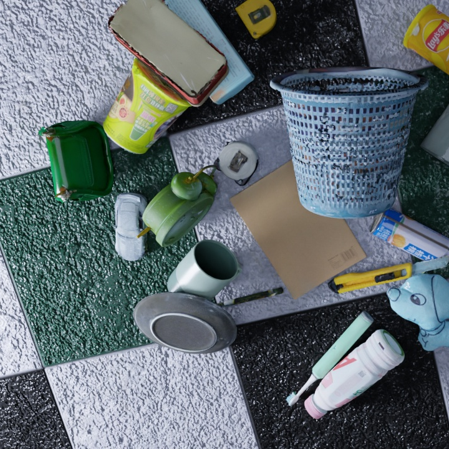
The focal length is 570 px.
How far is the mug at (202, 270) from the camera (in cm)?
96.6
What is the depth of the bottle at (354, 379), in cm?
100.0
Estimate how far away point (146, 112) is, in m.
0.857
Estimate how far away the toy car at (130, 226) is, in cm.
98.5
